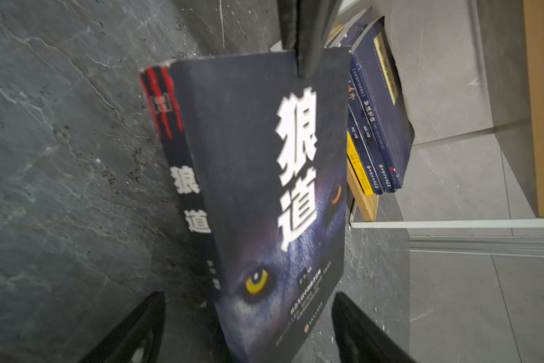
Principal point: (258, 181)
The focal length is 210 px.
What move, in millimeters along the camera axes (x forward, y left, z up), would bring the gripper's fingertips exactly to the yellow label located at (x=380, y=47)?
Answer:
(186, -176, 220)
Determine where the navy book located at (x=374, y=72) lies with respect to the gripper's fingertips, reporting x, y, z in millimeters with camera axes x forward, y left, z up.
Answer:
(166, -155, 179)
